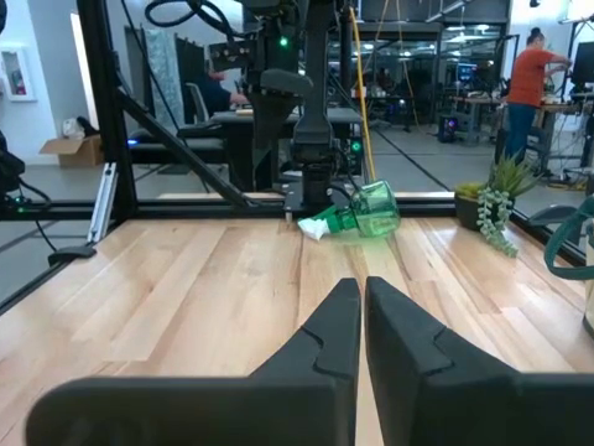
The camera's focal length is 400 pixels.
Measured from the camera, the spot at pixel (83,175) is 507.1 centimeters away.
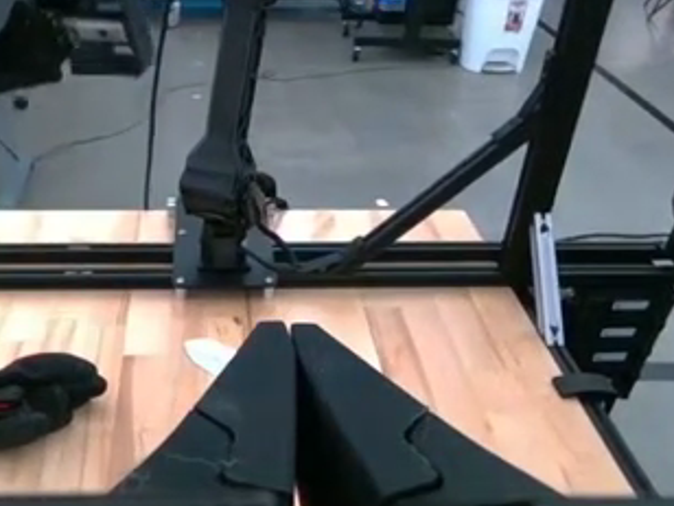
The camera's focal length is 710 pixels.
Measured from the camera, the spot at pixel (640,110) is 386.2 centimeters away.
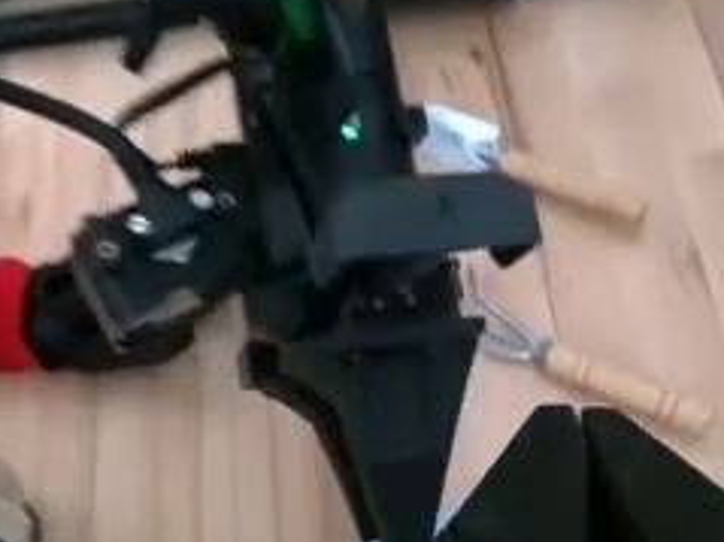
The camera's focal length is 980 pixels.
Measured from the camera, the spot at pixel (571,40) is 65.1 centimeters away.
